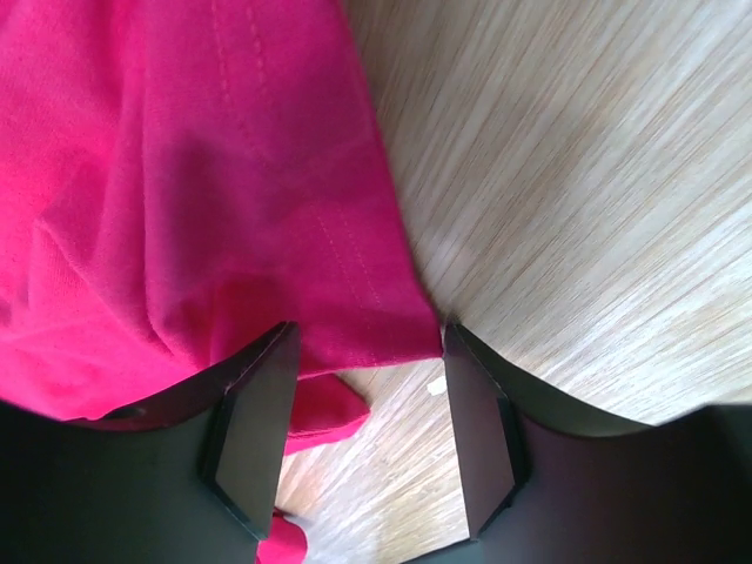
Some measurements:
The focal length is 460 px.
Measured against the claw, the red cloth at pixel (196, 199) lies left.
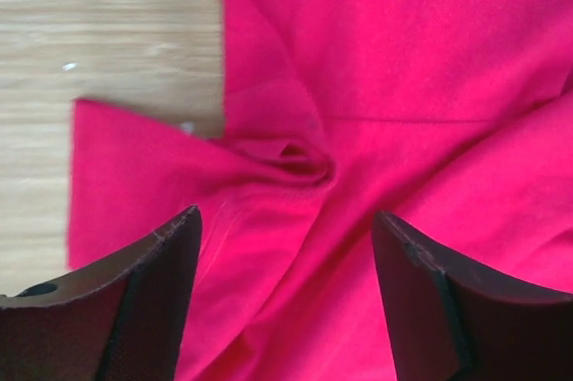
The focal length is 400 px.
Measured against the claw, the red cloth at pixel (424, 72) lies right.
